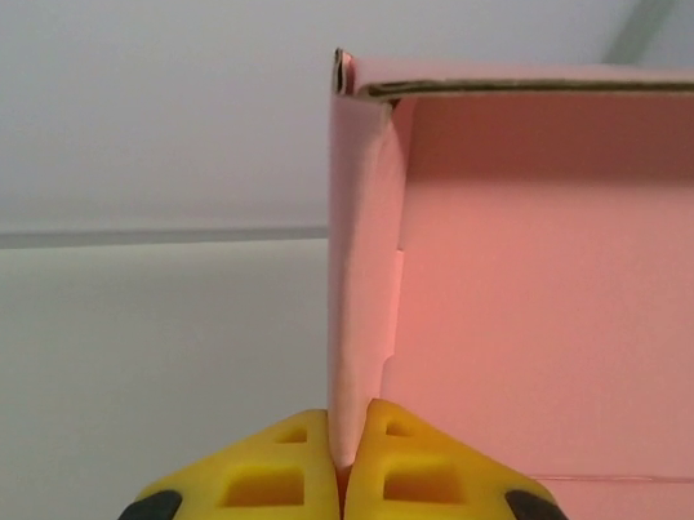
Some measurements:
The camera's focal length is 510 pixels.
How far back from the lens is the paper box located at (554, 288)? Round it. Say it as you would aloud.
five inches
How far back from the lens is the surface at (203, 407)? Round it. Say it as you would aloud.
sixteen inches
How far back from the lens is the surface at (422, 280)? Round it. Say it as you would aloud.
five inches
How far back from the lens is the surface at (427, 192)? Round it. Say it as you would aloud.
five inches
